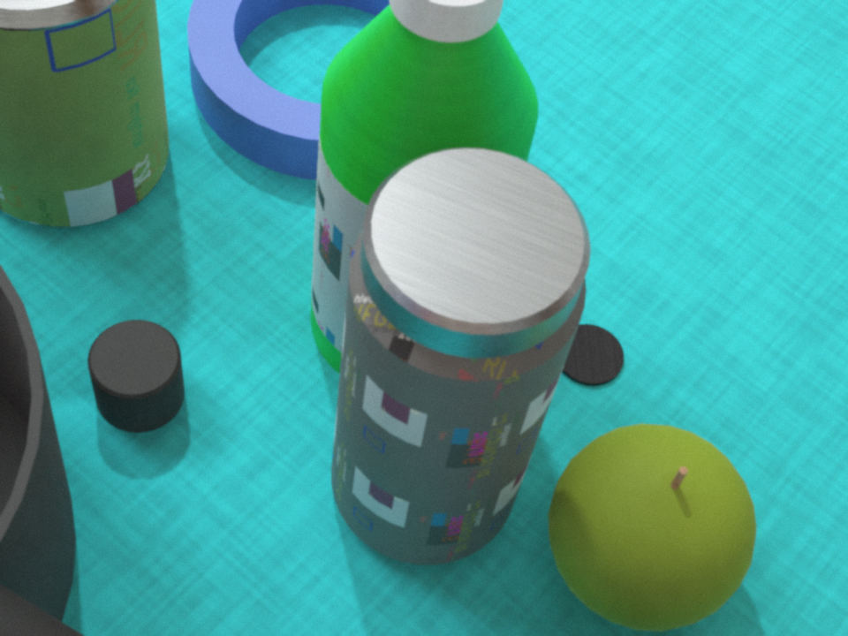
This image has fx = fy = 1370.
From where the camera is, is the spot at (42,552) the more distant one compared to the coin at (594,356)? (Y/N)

N

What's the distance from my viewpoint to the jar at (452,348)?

around 331 mm

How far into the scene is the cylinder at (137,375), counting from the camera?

around 443 mm

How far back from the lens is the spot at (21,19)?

around 410 mm

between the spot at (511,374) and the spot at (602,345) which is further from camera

the spot at (602,345)

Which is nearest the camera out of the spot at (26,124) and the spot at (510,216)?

the spot at (510,216)

